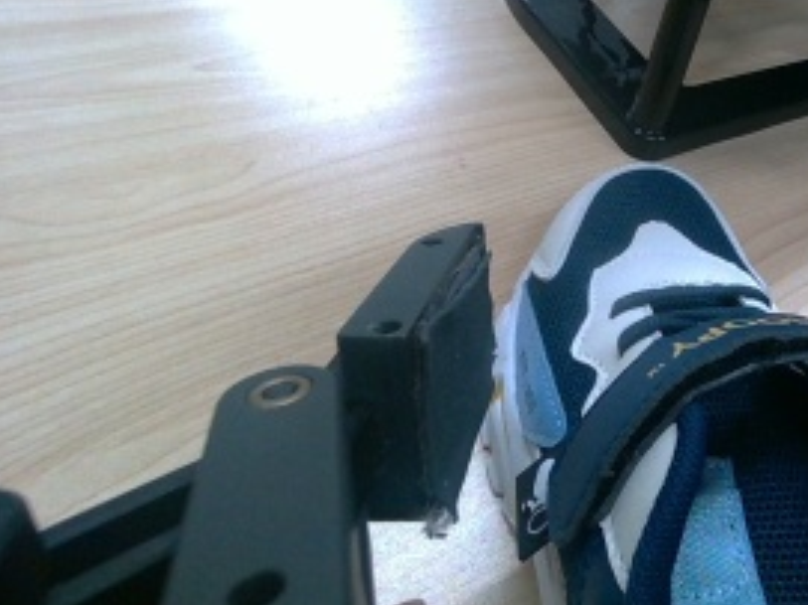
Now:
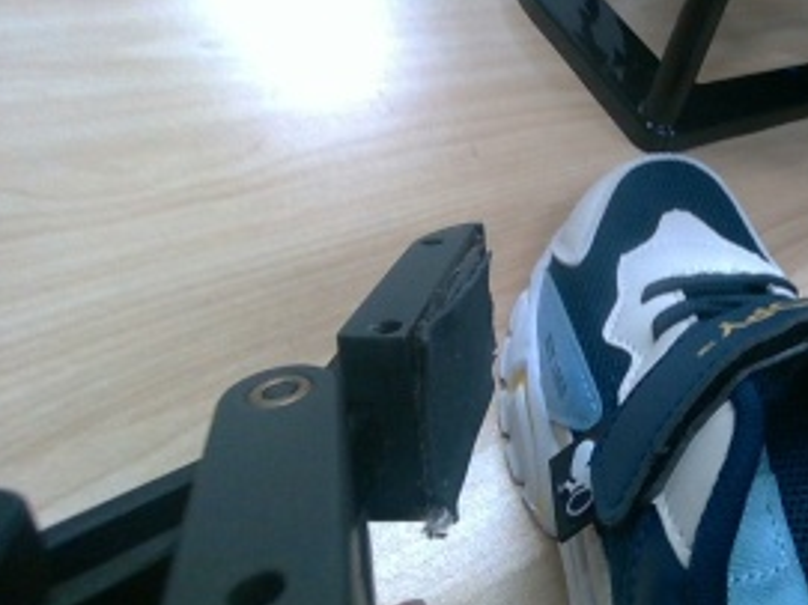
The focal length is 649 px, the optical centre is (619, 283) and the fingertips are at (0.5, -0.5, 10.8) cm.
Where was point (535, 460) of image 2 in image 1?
[510, 474]
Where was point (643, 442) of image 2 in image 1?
[591, 465]
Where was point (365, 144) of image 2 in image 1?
[355, 160]
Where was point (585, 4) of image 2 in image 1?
[581, 9]
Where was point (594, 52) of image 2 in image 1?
[587, 58]
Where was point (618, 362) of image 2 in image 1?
[584, 379]
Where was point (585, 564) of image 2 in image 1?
[552, 579]
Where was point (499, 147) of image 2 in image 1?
[487, 158]
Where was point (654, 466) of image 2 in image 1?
[600, 489]
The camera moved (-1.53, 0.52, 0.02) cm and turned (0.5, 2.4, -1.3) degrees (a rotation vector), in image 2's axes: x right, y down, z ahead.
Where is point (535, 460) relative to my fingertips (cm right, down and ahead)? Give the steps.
Same point in image 1: (510, 474)
Lens distortion: small
With the camera's turn undone = (510, 474) rotated by (-0.5, -2.4, 1.3) degrees = (477, 479)
Shift in x = 477 - 535 = -58 px
Pixels from centre = 477 - 619 = -142 px
Depth = (focal length * move right - pixels from centre * move ahead) / shift = (649 * (-1.53) - (-142) * 0.02) / (-58) = (-992.97 - (-2.84)) / (-58) = -990.13 / (-58) = 17.1 cm
Right of the camera = (x - centre x) * depth / focal length = (535 - 619) * 17.1 / 649 = -2.2 cm
Down from the camera = (y - centre y) * depth / focal length = (460 - 283) * 17.1 / 649 = 4.7 cm
Offset = (right, down, depth) - fingertips = (-2.2, 4.7, 17.1) - (0.5, -0.5, 10.8) = (-2.7, 5.2, 6.3) cm
Is that point where the fingertips would close? no
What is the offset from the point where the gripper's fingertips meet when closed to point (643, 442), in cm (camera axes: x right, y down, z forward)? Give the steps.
Same point in image 1: (591, 465)
Lens distortion: small
With the camera's turn undone = (591, 465) rotated by (-0.5, -2.4, 1.3) degrees = (559, 471)
Shift in x = 559 - 643 = -84 px
Pixels from centre = 559 - 619 = -60 px
Depth = (focal length * move right - pixels from centre * move ahead) / shift = (649 * (-1.53) - (-60) * 0.02) / (-84) = (-992.97 - (-1.2)) / (-84) = -991.77 / (-84) = 11.8 cm
Right of the camera = (x - centre x) * depth / focal length = (643 - 619) * 11.8 / 649 = 0.4 cm
Down from the camera = (y - centre y) * depth / focal length = (442 - 283) * 11.8 / 649 = 2.9 cm
Offset = (right, down, depth) - fingertips = (0.4, 2.9, 11.8) - (0.5, -0.5, 10.8) = (-0.1, 3.4, 1.0) cm
Is that point where the fingertips would close? no
